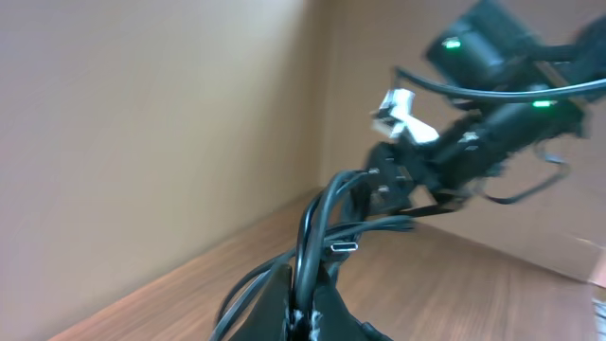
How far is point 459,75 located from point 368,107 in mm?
723

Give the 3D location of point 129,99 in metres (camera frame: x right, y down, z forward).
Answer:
(-0.325, -0.133, 0.568)

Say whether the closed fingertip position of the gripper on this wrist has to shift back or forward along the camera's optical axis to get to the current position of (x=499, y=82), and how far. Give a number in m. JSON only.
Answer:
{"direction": "forward", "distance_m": 0.168}

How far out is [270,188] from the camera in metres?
0.962

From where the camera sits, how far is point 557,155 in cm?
71.8

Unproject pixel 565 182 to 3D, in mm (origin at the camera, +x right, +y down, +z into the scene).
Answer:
(625, 26, 722)

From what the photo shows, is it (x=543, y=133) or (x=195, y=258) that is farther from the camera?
(x=195, y=258)

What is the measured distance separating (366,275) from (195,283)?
1.328 ft

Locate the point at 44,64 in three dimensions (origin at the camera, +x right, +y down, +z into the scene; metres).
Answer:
(-0.392, -0.161, 0.460)

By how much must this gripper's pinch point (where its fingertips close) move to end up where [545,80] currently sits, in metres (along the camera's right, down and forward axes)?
(0.193, -0.106, 0.145)

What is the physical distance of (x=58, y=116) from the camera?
490 millimetres

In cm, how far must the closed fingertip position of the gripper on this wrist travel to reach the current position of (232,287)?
66.3

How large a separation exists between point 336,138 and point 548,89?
0.864m

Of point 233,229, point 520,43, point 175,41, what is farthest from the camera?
point 233,229

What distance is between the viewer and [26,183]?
481 millimetres

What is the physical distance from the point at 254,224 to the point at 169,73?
498 mm

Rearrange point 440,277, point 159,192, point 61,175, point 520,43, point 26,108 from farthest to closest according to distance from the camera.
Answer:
point 440,277, point 159,192, point 61,175, point 26,108, point 520,43

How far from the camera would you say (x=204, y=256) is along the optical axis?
0.796 m

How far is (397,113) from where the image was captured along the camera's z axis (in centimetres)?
35.4

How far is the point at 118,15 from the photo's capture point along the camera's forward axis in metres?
0.517

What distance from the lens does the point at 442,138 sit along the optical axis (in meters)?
0.301

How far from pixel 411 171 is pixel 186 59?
1.772 ft

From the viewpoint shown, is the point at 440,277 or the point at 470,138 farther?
the point at 440,277

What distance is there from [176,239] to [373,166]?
589 mm

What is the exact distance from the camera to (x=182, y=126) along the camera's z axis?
670mm

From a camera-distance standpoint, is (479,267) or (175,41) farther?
(479,267)

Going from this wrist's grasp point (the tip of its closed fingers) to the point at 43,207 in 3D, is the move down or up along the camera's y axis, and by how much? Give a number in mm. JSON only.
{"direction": "down", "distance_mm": 28}
